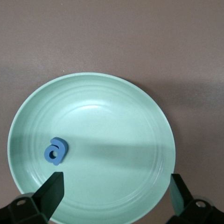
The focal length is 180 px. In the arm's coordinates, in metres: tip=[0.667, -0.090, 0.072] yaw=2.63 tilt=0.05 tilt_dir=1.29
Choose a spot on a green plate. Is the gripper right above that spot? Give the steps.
Green plate: pixel (127, 102)
Where the gripper would land: (120, 154)
Offset right in the picture ~ 0.011 m
Offset up in the picture ~ 0.067 m
Picture right, in the arm's axes = (cos(yaw), sin(yaw)) = (cos(2.63), sin(2.63)) = (-0.872, 0.490)
Picture up, in the arm's axes = (-sin(yaw), cos(yaw)) = (-0.490, -0.872)
Move = offset right * picture right + offset up * picture up = 0.011 * (-0.872, 0.490) + 0.067 * (-0.490, -0.872) = (-0.042, -0.053) m
New position = tip + move = (0.667, -0.090) + (-0.042, -0.053) = (0.625, -0.143) m
Distance to move = sqrt((-0.042)**2 + (-0.053)**2) = 0.068 m
Lined up (within 0.02 m)? 0.068 >= 0.02, so no
